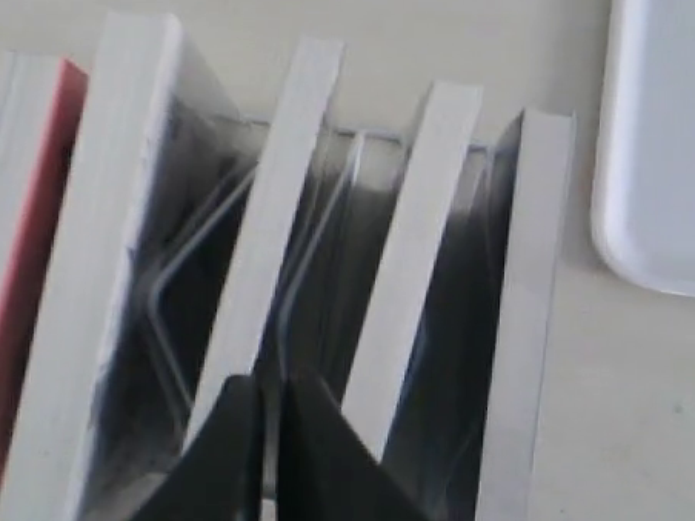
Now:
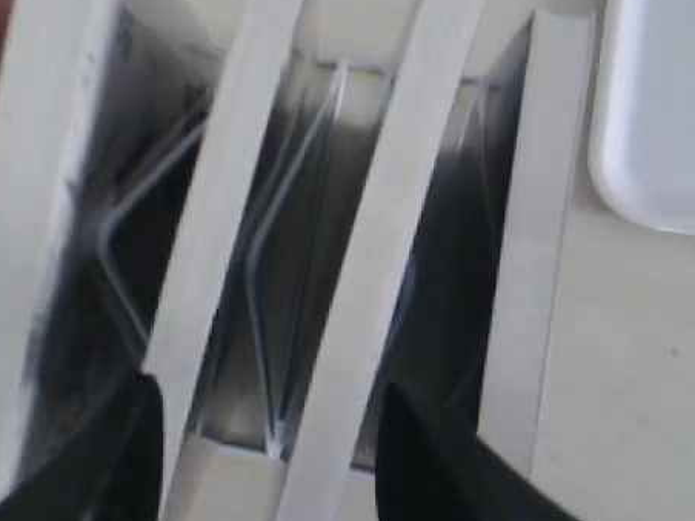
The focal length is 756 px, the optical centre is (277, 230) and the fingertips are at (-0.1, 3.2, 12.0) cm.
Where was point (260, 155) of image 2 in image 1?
[293, 226]
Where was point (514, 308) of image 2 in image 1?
[511, 355]
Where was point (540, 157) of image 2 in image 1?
[530, 230]
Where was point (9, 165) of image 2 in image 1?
[81, 236]
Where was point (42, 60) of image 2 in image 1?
[108, 145]
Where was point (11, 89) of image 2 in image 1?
[82, 171]
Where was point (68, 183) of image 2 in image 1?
[128, 250]
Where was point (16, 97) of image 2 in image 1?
[86, 177]
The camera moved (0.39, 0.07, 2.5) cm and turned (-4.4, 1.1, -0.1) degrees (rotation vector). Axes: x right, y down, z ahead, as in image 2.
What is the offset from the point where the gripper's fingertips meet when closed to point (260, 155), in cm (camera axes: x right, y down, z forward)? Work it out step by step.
Match in image 1: (293, 226)
Lens distortion: small
With the camera's turn undone = (293, 226) rotated by (4.4, -1.1, 0.1) degrees = (279, 168)
Parallax in x = 279 - 260 = 19 px
Pixels from centre = 279 - 277 = 2 px
Depth = (focal length * move right - pixels from centre * move ahead) / parallax = (756 * 0.39 - 2 * 2.5) / 19 = (294.84 - 5) / 19 = 289.84 / 19 = 15.3 cm
Right of the camera = (x - centre x) * depth / focal length = (260 - 277) * 15.3 / 756 = -0.3 cm
Down from the camera = (y - centre y) * depth / focal length = (155 - 230) * 15.3 / 756 = -1.5 cm
From the fingertips = (right, down, depth) - fingertips = (-0.3, -1.5, 15.3) - (-0.1, 3.2, 12.0) = (-0.2, -4.7, 3.3) cm
Would the fingertips close on that exact spot? no
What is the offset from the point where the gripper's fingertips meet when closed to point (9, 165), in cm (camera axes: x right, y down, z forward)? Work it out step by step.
Match in image 1: (81, 236)
Lens distortion: small
With the camera's turn undone = (81, 236) rotated by (4.4, -1.1, 0.1) degrees = (65, 177)
Parallax in x = 65 - 9 = 56 px
Pixels from centre = 65 - 277 = -212 px
Depth = (focal length * move right - pixels from centre * move ahead) / parallax = (756 * 0.39 - (-212) * 2.5) / 56 = (294.84 - (-530)) / 56 = 824.84 / 56 = 14.7 cm
Right of the camera = (x - centre x) * depth / focal length = (9 - 277) * 14.7 / 756 = -5.2 cm
Down from the camera = (y - centre y) * depth / focal length = (165 - 230) * 14.7 / 756 = -1.3 cm
From the fingertips = (right, down, depth) - fingertips = (-5.2, -1.3, 14.7) - (-0.1, 3.2, 12.0) = (-5.1, -4.5, 2.7) cm
Would the fingertips close on that exact spot? no
